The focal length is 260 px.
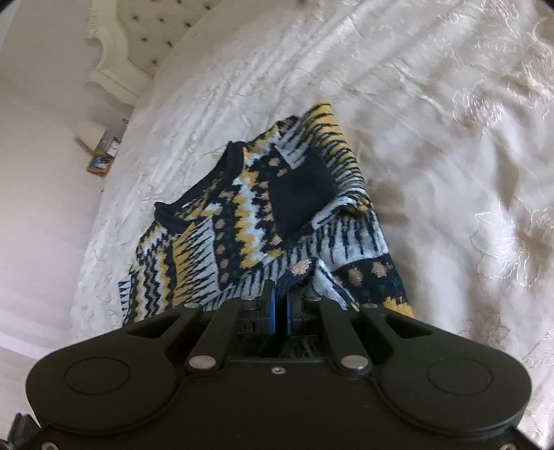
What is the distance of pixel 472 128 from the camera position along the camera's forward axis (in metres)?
0.148

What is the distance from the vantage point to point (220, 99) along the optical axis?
474 millimetres

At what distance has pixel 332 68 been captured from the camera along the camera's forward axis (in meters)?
0.285

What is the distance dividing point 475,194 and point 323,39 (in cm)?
34.5

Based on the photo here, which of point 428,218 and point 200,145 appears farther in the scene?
point 200,145

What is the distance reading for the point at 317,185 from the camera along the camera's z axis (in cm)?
22.3

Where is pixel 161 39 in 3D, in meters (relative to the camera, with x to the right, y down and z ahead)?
(-0.714, -1.117, 1.105)

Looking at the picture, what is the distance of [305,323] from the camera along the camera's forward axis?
0.302 ft

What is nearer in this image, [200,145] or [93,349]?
[93,349]

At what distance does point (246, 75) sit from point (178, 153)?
214mm

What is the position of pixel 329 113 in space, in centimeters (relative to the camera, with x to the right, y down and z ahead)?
(4.9, -11.5, 23.9)

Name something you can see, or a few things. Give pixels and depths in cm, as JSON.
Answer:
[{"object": "tufted cream headboard", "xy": [162, 31], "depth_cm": 106.6}]

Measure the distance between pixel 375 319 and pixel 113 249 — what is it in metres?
0.676

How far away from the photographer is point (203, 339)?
0.065 meters

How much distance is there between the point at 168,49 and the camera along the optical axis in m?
1.176

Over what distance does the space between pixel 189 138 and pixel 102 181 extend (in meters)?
1.598

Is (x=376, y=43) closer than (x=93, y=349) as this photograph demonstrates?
No

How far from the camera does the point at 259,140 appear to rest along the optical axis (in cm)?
31.5
